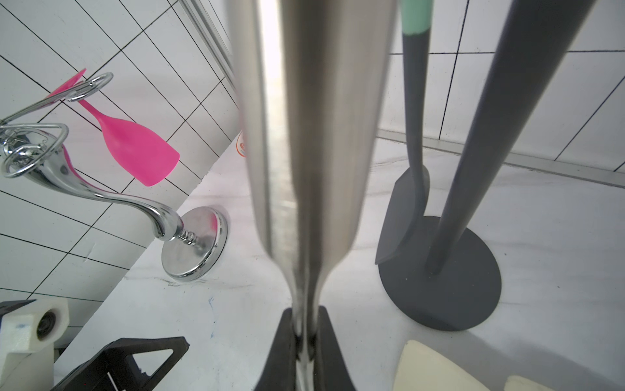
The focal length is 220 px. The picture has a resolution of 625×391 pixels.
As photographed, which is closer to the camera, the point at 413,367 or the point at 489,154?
the point at 489,154

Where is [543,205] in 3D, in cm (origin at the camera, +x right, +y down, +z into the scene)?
(31.6, 1.2, 28.6)

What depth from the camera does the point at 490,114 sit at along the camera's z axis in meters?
0.097

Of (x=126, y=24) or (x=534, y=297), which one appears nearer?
(x=534, y=297)

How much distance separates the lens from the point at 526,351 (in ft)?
0.747

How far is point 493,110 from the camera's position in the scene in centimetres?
9.5

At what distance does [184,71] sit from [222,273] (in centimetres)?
44.5

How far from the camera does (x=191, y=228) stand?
1.519 ft

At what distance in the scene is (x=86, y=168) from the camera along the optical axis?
0.434 meters

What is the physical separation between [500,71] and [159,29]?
60.4 centimetres

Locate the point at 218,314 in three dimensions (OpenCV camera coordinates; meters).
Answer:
(-0.144, 0.188, 0.370)

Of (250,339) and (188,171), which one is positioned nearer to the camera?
(250,339)

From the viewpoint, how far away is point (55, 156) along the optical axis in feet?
0.861

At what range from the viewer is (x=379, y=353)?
10.62 inches

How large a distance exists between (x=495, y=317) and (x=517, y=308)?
0.025 meters

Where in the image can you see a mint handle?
(417, 16)

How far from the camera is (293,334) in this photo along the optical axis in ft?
0.252

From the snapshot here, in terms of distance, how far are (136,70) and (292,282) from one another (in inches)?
22.64
